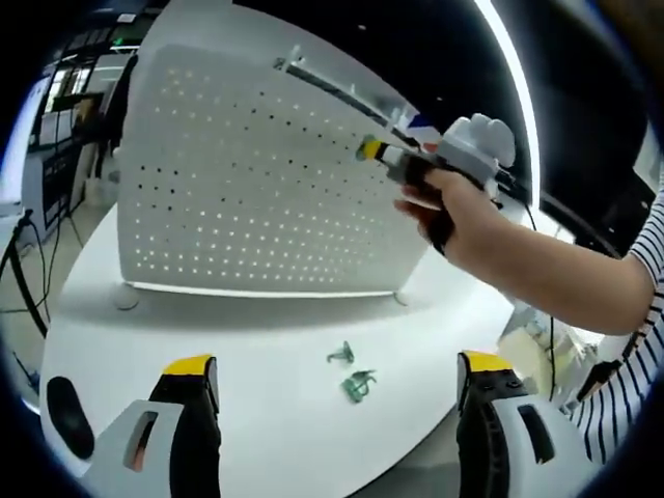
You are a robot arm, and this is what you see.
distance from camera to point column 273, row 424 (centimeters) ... 20.8
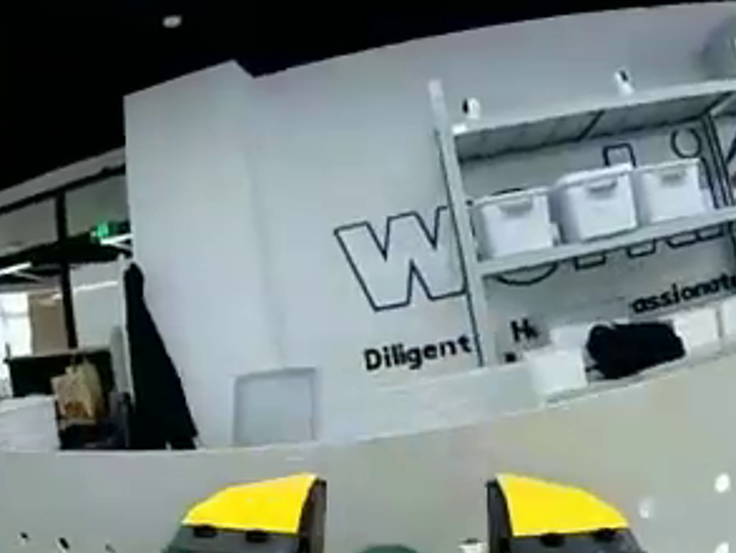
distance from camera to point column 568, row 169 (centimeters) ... 250.4
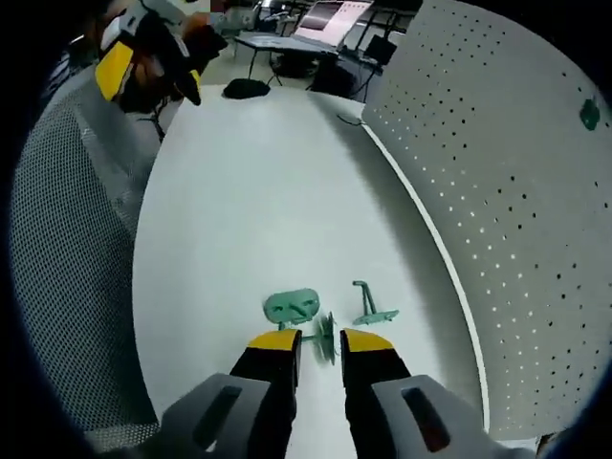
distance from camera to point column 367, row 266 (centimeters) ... 20.6
